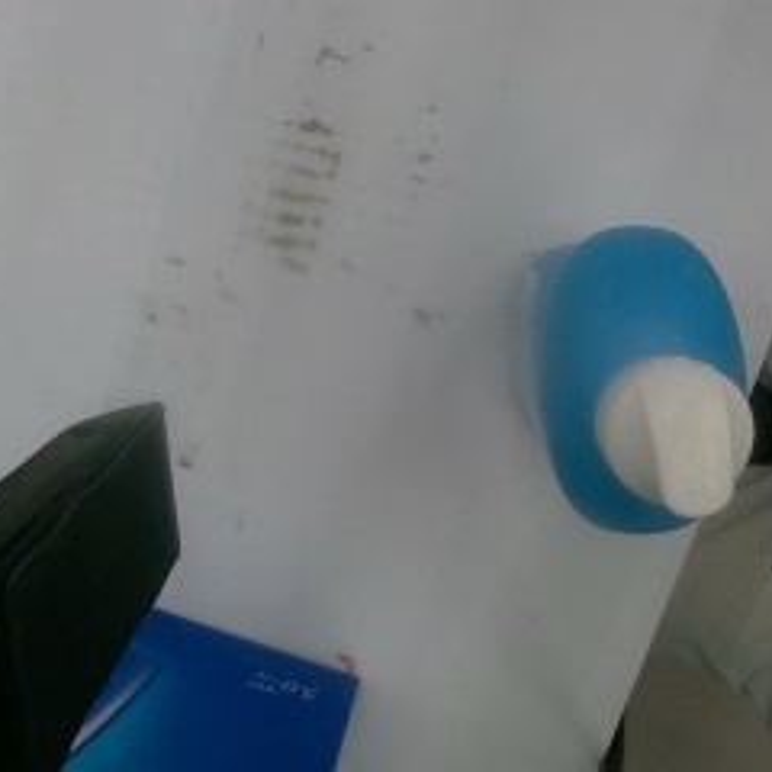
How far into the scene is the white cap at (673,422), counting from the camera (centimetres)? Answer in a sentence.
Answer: The white cap at (673,422) is at a depth of 14.8 centimetres.
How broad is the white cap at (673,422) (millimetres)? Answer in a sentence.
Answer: The span of the white cap at (673,422) from edge to edge is 33 millimetres.
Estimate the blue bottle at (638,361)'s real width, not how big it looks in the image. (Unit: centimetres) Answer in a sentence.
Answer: To grasp the blue bottle at (638,361), the gripper must open about 5.2 centimetres.
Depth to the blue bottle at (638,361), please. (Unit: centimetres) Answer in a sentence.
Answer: The blue bottle at (638,361) appears at a camera distance of 16.6 centimetres.
